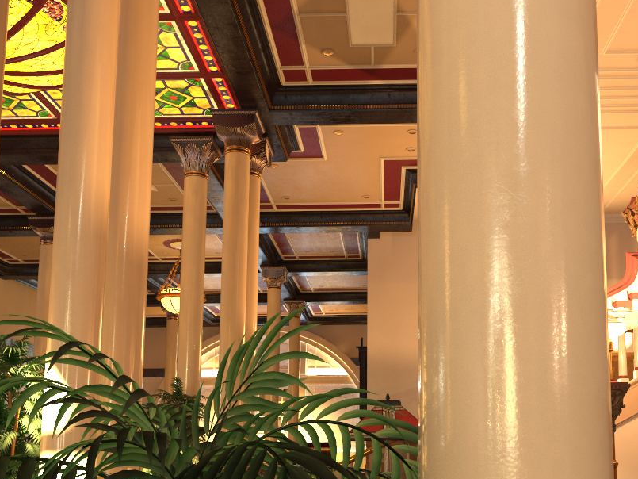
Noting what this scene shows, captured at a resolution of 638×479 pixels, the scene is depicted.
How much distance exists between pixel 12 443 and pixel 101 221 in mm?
1899

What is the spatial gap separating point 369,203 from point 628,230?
5944mm

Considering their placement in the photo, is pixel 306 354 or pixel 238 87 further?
pixel 238 87

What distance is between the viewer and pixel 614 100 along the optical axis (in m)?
10.6

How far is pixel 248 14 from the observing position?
28.5 feet

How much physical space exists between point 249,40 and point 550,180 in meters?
8.11

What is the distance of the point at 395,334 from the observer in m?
15.3

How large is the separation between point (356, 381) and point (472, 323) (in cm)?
2526

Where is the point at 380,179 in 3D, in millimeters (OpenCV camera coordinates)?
(1168, -1110, 13451)

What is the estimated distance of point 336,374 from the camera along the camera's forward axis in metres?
26.1

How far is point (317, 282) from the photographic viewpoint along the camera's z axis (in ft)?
69.9

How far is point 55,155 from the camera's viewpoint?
12.0m

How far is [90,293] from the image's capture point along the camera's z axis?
4895 millimetres

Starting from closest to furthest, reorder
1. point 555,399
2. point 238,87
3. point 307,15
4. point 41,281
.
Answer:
1. point 555,399
2. point 307,15
3. point 238,87
4. point 41,281

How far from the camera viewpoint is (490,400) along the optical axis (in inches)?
42.5

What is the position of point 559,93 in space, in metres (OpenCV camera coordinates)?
(0.41, -0.25, 1.22)

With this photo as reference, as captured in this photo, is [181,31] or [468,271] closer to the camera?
[468,271]

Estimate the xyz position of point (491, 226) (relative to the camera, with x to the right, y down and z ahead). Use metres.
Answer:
(0.29, -0.02, 1.16)

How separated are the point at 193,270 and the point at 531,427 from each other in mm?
9954

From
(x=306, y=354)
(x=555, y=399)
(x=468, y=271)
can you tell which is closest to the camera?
(x=555, y=399)

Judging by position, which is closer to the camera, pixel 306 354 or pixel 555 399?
pixel 555 399

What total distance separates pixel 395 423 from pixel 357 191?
1287cm

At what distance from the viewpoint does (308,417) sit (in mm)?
25741
